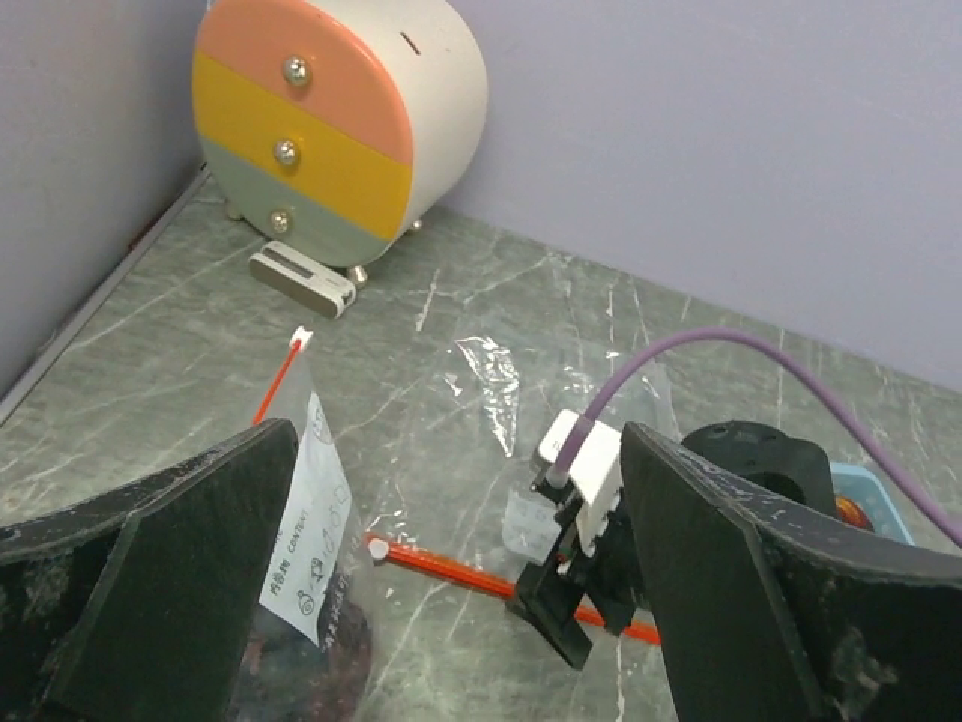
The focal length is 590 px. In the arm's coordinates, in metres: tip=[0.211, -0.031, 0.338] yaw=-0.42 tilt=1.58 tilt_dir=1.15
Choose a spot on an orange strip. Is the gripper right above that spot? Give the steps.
Orange strip: pixel (418, 560)
Spot straight below the gripper: (341, 661)
Error right in the picture ≈ 0.060 m
Error up in the picture ≈ 0.102 m
Picture right, in the arm's axes = (cos(yaw), sin(yaw)) = (cos(-0.42), sin(-0.42)) = (0.913, -0.408)
Picture up, in the arm's axes = (-sin(yaw), cos(yaw)) = (0.408, 0.913)
Move = error right * picture right + error up * picture up = 0.060 * (0.913, -0.408) + 0.102 * (0.408, 0.913) = (0.096, 0.069) m
Target = tip + move = (0.211, -0.031) + (0.096, 0.069) = (0.307, 0.038) m
Distance to move = sqrt(0.096^2 + 0.069^2) = 0.118 m
Lined up (within 0.02 m)? 0.118 >= 0.02, so no
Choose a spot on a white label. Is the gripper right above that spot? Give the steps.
White label: pixel (319, 500)
Spot straight below the gripper: (341, 661)
Error right in the picture ≈ -0.029 m
Error up in the picture ≈ 0.076 m
Picture right, in the arm's axes = (cos(yaw), sin(yaw)) = (cos(-0.42), sin(-0.42)) = (0.913, -0.408)
Picture up, in the arm's axes = (-sin(yaw), cos(yaw)) = (0.408, 0.913)
Move = error right * picture right + error up * picture up = -0.029 * (0.913, -0.408) + 0.076 * (0.408, 0.913) = (0.005, 0.081) m
Target = tip + move = (0.211, -0.031) + (0.005, 0.081) = (0.216, 0.050) m
Distance to move = sqrt(0.005^2 + 0.081^2) = 0.081 m
Lined up (within 0.02 m)? 0.081 >= 0.02, so no
